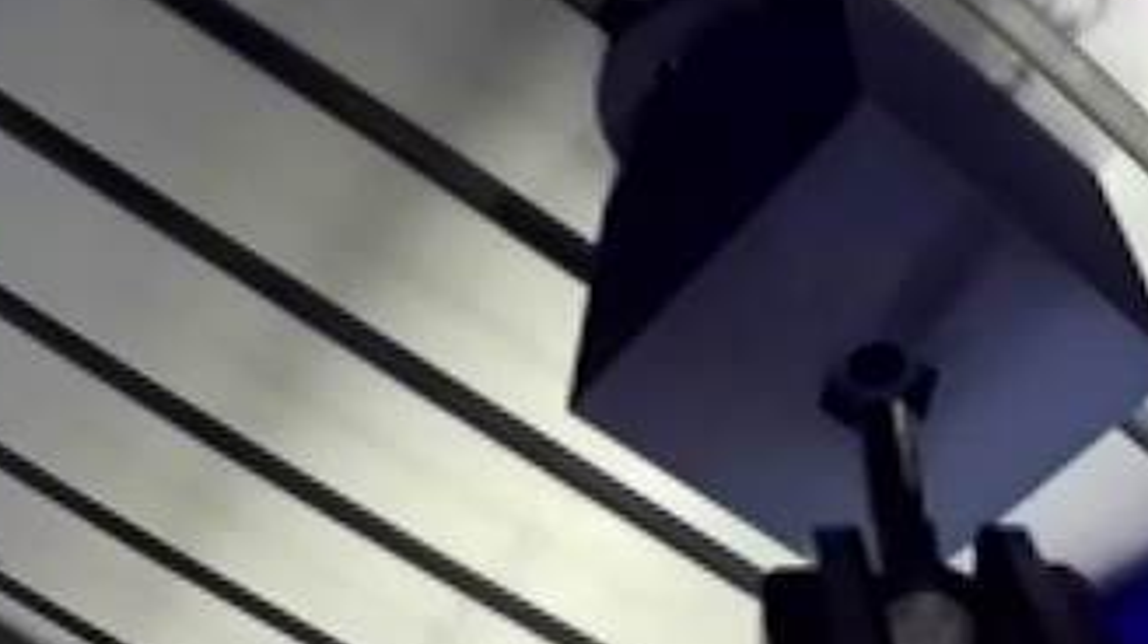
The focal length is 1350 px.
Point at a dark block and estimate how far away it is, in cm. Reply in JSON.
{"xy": [848, 204], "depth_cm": 19.8}
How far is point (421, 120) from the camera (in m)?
0.27
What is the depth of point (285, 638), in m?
0.37
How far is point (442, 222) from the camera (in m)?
0.28
